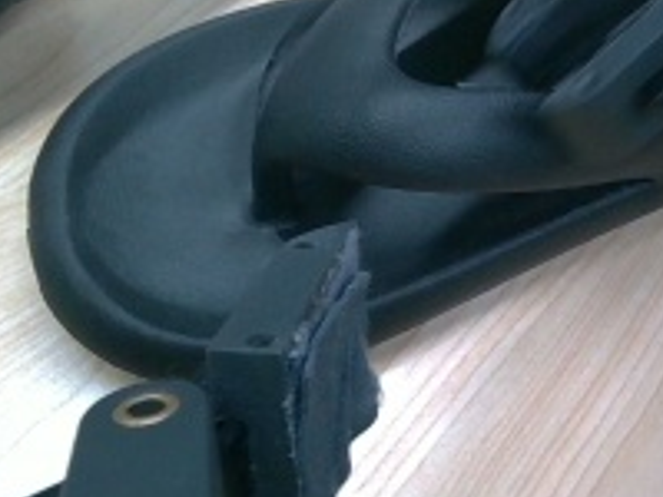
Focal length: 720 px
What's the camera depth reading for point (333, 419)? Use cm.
8.8cm

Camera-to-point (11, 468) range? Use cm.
17.9cm

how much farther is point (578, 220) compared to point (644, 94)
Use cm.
6.2cm

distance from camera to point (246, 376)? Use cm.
7.6cm

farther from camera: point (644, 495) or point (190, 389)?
point (644, 495)

